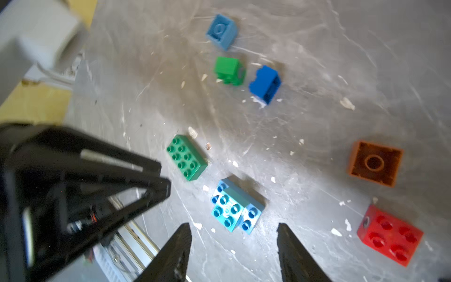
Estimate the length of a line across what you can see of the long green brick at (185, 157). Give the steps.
Real size ≈ 3.5 cm
Endpoints: (176, 164), (196, 149)
Apparent size = √((196 − 176)² + (164 − 149)²) = 25 px
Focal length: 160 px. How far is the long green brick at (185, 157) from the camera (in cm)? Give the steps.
Distance = focal length × real size / apparent size = 160 × 3.5 / 25 = 22.4 cm
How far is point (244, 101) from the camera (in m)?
0.220
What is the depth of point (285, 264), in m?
0.080
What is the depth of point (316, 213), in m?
0.176
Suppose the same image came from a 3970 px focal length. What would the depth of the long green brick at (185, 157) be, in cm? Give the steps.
Distance = focal length × real size / apparent size = 3970 × 3.5 / 25 = 555.8 cm
